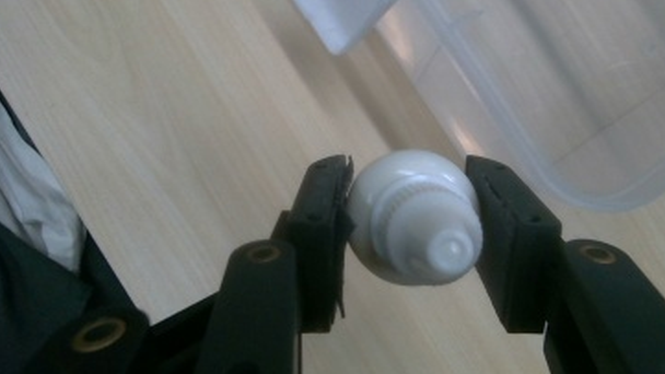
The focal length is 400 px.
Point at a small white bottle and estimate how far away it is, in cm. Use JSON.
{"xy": [415, 238], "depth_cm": 7.3}
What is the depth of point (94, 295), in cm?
31.0
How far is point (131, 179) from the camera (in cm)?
24.1
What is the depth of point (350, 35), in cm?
19.0
